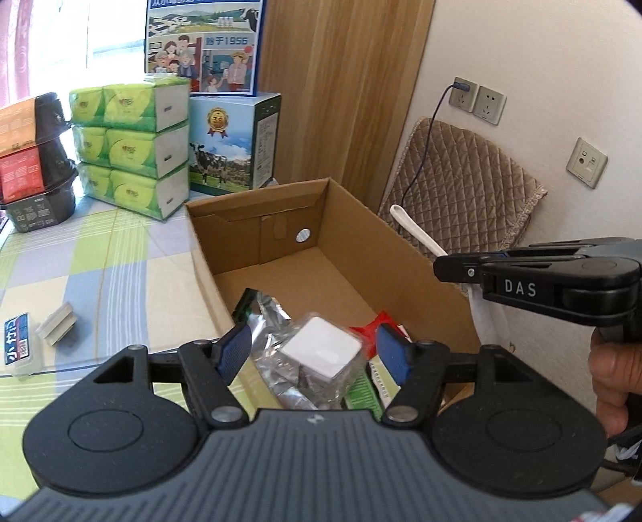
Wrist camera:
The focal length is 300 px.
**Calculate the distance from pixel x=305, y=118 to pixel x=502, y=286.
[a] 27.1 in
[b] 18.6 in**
a

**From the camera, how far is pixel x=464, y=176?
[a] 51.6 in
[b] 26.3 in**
b

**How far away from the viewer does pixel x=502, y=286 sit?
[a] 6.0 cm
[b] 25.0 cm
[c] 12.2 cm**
c

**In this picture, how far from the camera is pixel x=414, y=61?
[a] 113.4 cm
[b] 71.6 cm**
b

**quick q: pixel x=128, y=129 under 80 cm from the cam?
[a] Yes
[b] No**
a

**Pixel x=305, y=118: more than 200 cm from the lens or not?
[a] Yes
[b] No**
b

